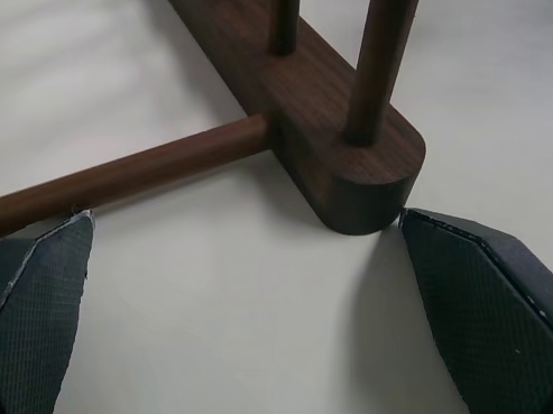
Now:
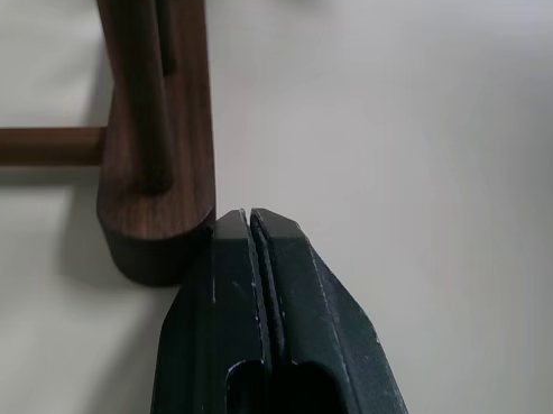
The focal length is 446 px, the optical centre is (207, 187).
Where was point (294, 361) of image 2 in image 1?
on the gripper
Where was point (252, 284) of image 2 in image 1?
on the gripper
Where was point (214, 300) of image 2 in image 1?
on the gripper
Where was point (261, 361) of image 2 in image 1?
on the gripper
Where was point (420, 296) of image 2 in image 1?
out of view
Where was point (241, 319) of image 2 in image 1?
on the gripper
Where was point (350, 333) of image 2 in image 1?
on the gripper
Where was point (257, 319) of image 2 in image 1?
on the gripper
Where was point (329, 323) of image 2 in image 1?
on the gripper
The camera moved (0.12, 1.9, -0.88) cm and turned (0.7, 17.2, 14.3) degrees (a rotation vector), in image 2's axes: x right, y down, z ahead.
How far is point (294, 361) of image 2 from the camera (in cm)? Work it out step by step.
Same point in image 1: it moves with the camera, so can't triangulate
Depth: about 5.9 cm
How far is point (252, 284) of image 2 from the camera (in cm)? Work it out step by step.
Same point in image 1: it moves with the camera, so can't triangulate
Depth: about 7.2 cm
